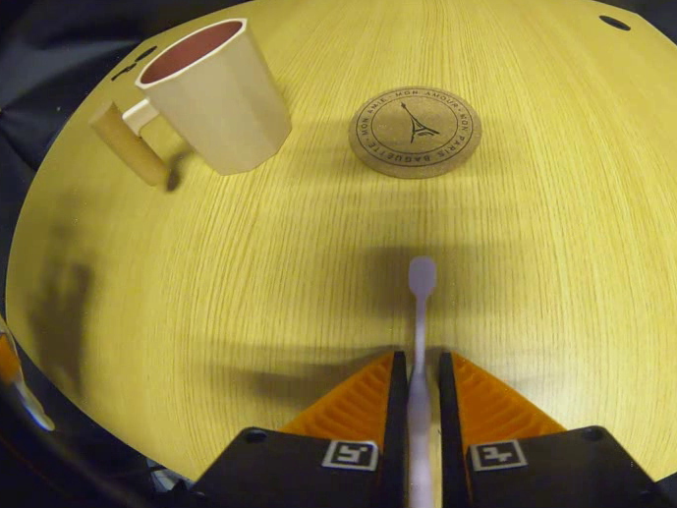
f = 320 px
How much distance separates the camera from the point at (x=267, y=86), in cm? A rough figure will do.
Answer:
18cm
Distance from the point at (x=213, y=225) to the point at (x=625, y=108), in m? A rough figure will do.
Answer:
0.36m
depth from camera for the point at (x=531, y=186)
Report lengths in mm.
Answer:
166mm
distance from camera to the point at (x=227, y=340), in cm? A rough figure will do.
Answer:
18cm
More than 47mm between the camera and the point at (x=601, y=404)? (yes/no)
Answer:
yes
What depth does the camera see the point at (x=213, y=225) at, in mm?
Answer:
219mm
